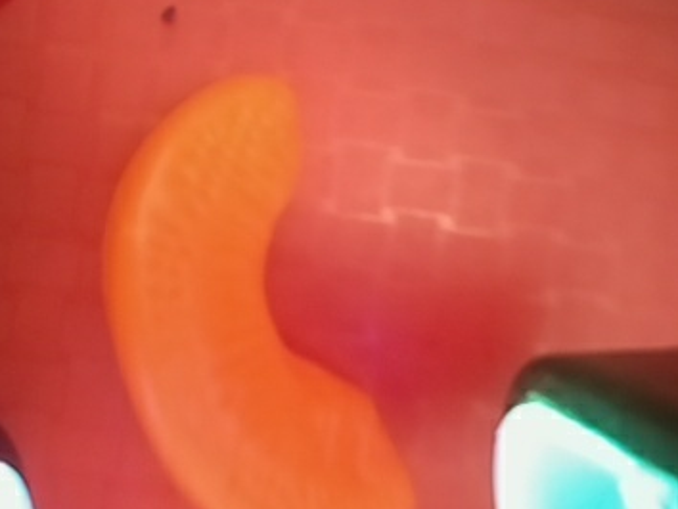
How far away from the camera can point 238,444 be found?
0.271 feet

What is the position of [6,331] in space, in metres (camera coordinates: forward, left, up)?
(0.085, 0.047, -0.011)

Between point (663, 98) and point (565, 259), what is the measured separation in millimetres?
30

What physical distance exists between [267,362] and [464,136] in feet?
0.144

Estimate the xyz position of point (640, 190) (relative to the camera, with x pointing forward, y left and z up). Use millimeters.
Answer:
(100, -47, 10)

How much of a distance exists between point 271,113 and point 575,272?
52 millimetres

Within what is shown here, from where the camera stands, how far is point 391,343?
0.094 metres

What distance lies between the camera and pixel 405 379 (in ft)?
0.310

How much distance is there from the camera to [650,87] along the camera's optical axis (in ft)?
0.329

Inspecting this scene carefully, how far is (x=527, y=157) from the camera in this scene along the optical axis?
97 mm

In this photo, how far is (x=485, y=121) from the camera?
0.096 m

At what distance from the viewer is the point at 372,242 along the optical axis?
9.3 centimetres

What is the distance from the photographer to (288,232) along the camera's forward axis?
0.298ft

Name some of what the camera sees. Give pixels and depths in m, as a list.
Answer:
- crescent (236,328): 0.084 m

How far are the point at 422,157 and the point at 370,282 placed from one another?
0.020 m
